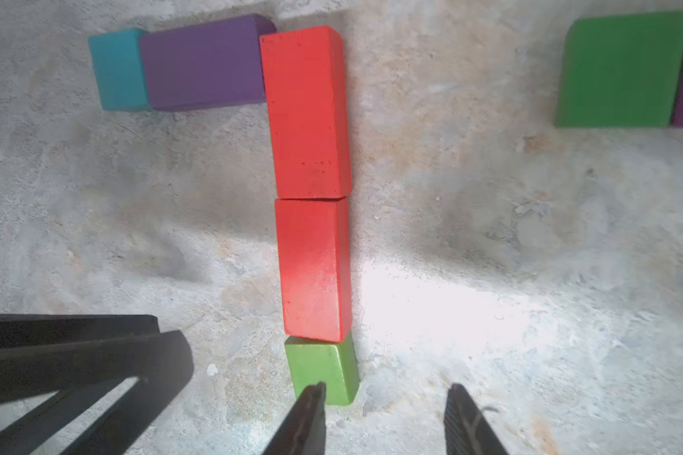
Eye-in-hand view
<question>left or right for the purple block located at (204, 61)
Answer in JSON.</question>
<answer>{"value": "left"}</answer>
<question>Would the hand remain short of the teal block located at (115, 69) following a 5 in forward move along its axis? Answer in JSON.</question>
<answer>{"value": false}</answer>
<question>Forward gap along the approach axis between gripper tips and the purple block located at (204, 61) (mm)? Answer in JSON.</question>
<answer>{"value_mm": 84}</answer>
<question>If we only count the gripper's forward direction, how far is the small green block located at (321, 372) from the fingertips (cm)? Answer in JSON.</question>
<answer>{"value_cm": 4.3}</answer>
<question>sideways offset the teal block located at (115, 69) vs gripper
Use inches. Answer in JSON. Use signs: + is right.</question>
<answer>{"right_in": -4.9}</answer>
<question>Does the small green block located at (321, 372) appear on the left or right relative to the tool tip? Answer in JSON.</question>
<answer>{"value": "left"}</answer>
